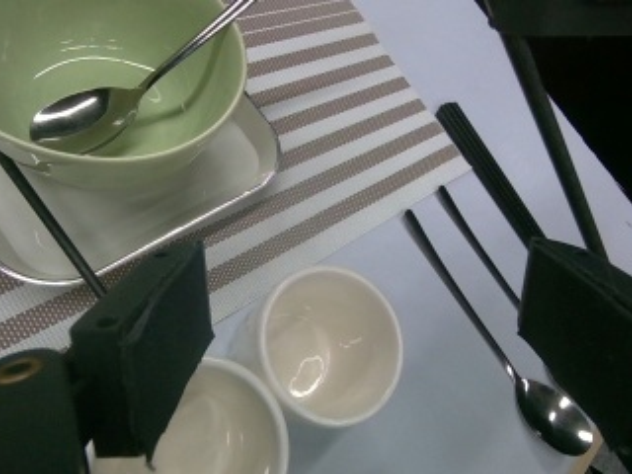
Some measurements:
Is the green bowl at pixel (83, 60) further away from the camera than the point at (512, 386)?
no

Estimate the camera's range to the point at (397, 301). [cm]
Somewhere near 26.7 cm.

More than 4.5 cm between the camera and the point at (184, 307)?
yes

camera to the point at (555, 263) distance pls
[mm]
77 mm, roughly.

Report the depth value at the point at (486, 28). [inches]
It's 16.6 in away.

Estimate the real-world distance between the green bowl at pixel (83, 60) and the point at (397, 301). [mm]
roughly 220 mm

